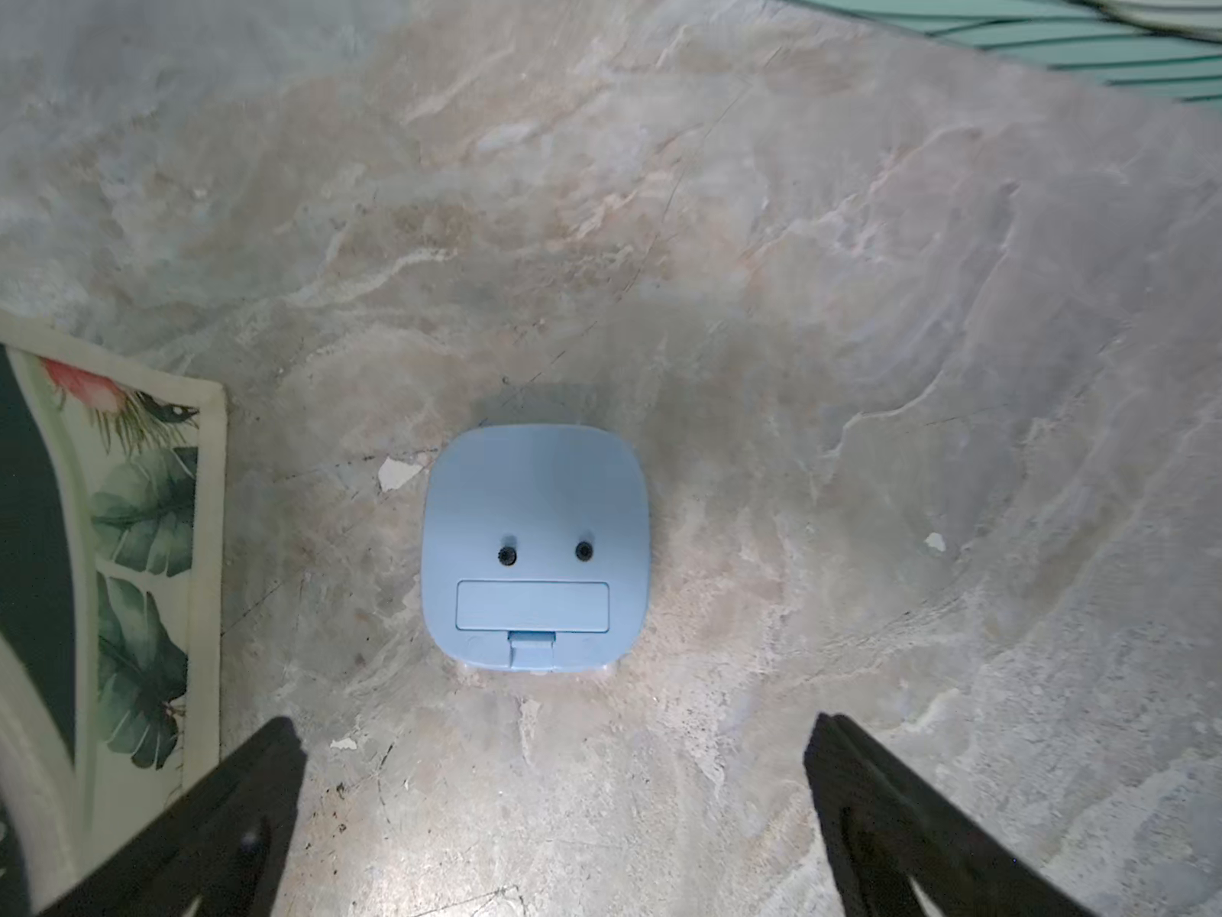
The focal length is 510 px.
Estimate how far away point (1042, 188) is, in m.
0.269
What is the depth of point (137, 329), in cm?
26.6
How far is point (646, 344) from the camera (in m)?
0.257
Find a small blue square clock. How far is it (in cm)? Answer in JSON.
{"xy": [535, 533], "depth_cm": 20.4}
